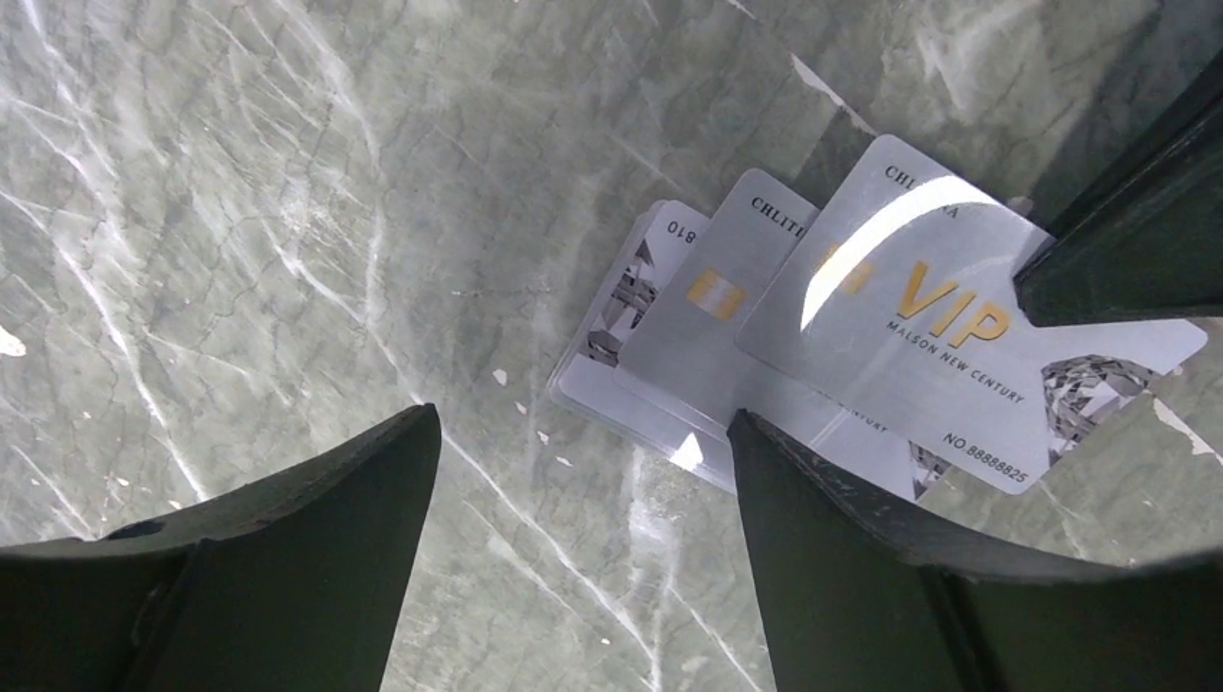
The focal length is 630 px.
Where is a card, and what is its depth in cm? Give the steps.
Position in the image: (889, 323)
Endpoints: (907, 437), (1039, 229)
Span in the image = √((1039 − 907)² + (437 − 229)²) = 246 px
Actual span ≈ 5.4 cm
Depth = focal length × actual span / span in the image = 630 × 5.4 / 246 = 13.8 cm
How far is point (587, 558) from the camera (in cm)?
18.4
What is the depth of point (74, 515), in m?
0.189
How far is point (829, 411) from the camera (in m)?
0.150
